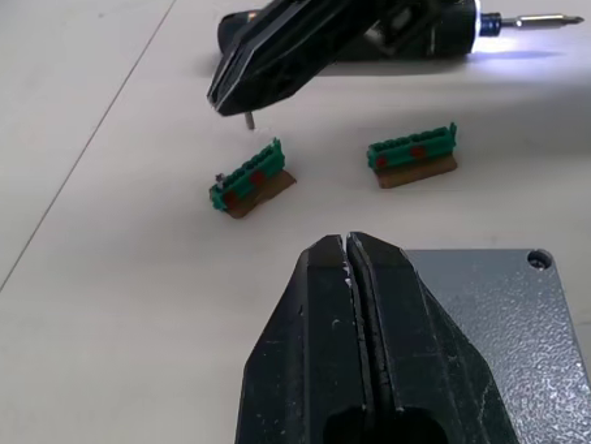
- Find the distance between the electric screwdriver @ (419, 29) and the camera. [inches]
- about 7.8 in
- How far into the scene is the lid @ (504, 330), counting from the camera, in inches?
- about 5.8 in
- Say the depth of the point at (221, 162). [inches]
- about 11.1 in
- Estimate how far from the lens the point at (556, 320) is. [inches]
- about 5.8 in
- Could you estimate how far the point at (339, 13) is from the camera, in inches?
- about 7.4 in
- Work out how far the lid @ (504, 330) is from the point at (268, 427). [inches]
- about 4.4 in
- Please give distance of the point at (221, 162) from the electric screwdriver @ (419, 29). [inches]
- about 5.2 in
